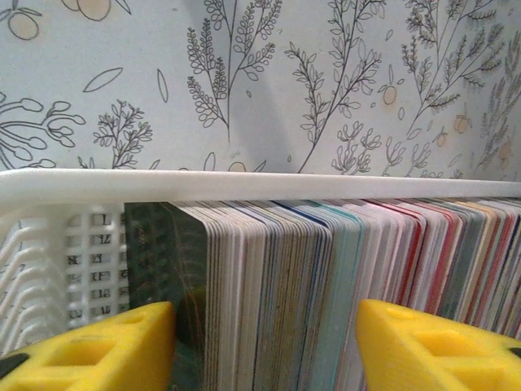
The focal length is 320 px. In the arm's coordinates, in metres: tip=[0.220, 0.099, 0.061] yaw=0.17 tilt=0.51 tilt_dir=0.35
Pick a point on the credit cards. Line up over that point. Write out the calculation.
Credit cards: pixel (326, 285)
Going straight down, the gripper lands at: (266, 316)
Offset right in the image: about 0.018 m
Offset up in the image: about 0.008 m
Image right, in the arm's axes = (cos(yaw), sin(yaw)) = (cos(0.17), sin(0.17)) = (0.986, 0.169)
Image up, in the arm's axes = (-sin(yaw), cos(yaw)) = (-0.169, 0.986)
Move = offset right * image right + offset up * image up = 0.018 * (0.986, 0.169) + 0.008 * (-0.169, 0.986) = (0.016, 0.011) m
Target = tip + move = (0.220, 0.099) + (0.016, 0.011) = (0.236, 0.110) m
Length of the move = sqrt(0.016^2 + 0.011^2) = 0.019 m
Lined up already (within 0.02 m)? 0.019 < 0.02, so yes
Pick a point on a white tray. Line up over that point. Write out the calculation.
White tray: pixel (244, 186)
Going straight down, the gripper lands at: (266, 316)
Offset right in the image: about 0.000 m
Offset up in the image: about 0.037 m
Image right, in the arm's axes = (cos(yaw), sin(yaw)) = (cos(0.17), sin(0.17)) = (0.986, 0.169)
Image up, in the arm's axes = (-sin(yaw), cos(yaw)) = (-0.169, 0.986)
Move = offset right * image right + offset up * image up = 0.000 * (0.986, 0.169) + 0.037 * (-0.169, 0.986) = (-0.006, 0.036) m
Target = tip + move = (0.220, 0.099) + (-0.006, 0.036) = (0.214, 0.135) m
Length of the move = sqrt((-0.006)^2 + 0.036^2) = 0.036 m
Lined up already (within 0.02 m)? 0.036 >= 0.02, so no
